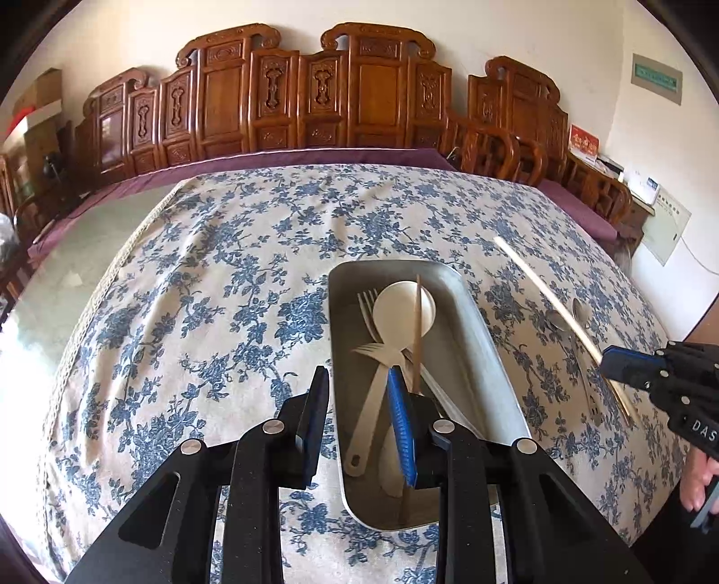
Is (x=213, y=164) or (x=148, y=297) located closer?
(x=148, y=297)

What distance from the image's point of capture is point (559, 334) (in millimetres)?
272

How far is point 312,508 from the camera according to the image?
5.84 inches

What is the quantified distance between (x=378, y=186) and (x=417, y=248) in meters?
0.21

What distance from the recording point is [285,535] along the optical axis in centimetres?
13.2

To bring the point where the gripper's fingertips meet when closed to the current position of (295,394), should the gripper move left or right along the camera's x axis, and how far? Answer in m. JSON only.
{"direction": "left", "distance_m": 0.051}

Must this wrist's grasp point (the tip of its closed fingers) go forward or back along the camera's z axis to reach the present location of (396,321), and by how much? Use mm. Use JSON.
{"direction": "forward", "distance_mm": 112}

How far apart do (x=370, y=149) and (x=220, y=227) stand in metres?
0.92

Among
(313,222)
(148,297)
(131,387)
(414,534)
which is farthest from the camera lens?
(313,222)

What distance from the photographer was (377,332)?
0.807ft

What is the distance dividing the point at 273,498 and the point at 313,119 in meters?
1.29

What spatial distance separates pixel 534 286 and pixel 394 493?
1.043 ft

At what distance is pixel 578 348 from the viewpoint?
257mm

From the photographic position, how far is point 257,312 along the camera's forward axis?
0.27 meters

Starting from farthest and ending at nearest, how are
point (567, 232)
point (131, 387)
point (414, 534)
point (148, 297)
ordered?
point (567, 232)
point (148, 297)
point (131, 387)
point (414, 534)

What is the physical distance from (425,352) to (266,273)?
0.641 feet

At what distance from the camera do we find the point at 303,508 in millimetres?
148

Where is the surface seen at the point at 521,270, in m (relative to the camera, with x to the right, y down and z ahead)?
(0.235, -0.052, 0.351)

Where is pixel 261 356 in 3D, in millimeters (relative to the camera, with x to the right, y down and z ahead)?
(-87, 45, 233)

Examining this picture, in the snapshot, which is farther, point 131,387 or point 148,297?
point 148,297

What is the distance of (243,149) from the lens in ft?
3.38

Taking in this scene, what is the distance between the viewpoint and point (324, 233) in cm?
36.9

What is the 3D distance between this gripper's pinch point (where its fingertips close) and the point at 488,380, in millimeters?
121

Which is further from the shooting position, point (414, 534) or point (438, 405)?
point (438, 405)

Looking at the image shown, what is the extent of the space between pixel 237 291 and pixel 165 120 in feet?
4.32

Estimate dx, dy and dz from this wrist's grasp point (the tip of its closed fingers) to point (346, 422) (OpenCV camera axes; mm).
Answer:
(-9, 53, 65)

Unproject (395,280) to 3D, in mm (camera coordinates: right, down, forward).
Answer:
(34, -23, 259)
